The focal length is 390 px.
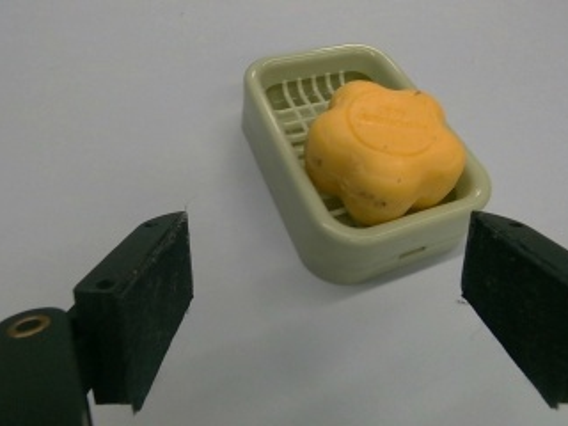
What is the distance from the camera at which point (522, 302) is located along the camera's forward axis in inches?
2.99

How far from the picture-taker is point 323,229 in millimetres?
149

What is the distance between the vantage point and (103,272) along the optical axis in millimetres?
70

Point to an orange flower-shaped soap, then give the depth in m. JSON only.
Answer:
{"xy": [384, 151], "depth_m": 0.145}

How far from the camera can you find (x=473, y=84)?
26.1cm

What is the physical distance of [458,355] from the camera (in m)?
0.155

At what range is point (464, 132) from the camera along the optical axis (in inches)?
9.16

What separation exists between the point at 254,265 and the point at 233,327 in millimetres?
29

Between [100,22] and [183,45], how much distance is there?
0.210 feet

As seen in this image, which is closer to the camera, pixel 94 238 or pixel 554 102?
pixel 94 238

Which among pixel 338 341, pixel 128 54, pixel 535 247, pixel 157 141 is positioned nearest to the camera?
pixel 535 247

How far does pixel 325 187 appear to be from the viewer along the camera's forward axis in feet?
0.545

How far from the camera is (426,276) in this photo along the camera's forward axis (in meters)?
0.175

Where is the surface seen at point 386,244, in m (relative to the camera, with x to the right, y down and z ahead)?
(0.040, 0.012, 0.152)

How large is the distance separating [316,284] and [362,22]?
22.4 centimetres

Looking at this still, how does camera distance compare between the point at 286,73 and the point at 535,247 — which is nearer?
the point at 535,247

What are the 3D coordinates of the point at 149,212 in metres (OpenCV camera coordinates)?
(-0.064, 0.000, 0.184)

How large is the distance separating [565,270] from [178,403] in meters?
0.128

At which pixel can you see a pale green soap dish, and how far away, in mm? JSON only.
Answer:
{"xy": [355, 258], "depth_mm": 154}
